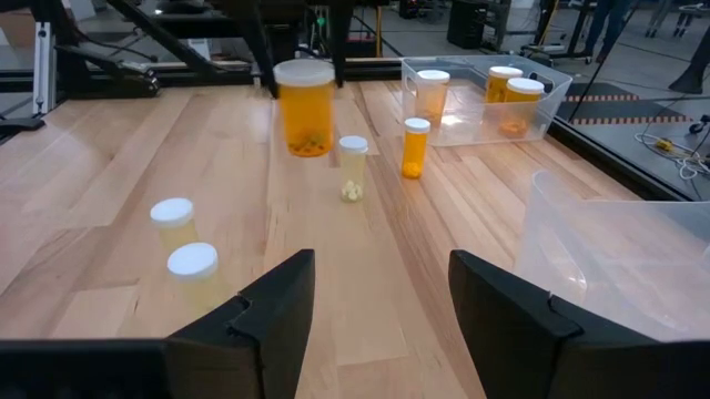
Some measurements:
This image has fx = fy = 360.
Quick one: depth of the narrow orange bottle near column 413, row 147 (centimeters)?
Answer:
38.8 cm
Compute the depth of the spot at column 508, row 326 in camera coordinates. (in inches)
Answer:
2.9 in
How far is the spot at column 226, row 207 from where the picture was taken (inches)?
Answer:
14.0 in
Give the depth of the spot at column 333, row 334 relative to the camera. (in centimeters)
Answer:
24.0 cm
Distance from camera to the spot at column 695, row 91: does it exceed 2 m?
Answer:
yes
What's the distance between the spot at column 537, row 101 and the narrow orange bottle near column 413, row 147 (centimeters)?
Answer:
19.6 cm
